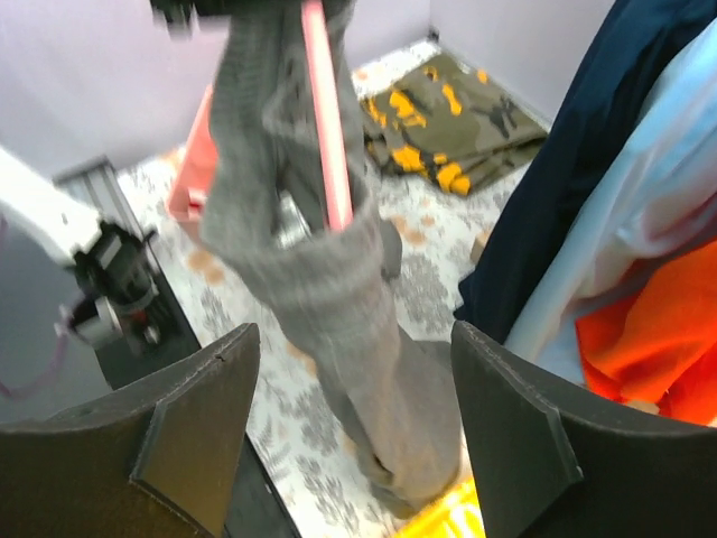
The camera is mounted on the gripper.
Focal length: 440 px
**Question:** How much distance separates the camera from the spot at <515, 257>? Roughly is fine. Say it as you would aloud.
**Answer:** Three hundred seventy-six millimetres

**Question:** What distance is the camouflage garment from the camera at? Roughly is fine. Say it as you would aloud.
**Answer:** Seven hundred forty-nine millimetres

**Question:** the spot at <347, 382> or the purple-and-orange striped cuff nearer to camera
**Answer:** Not visible

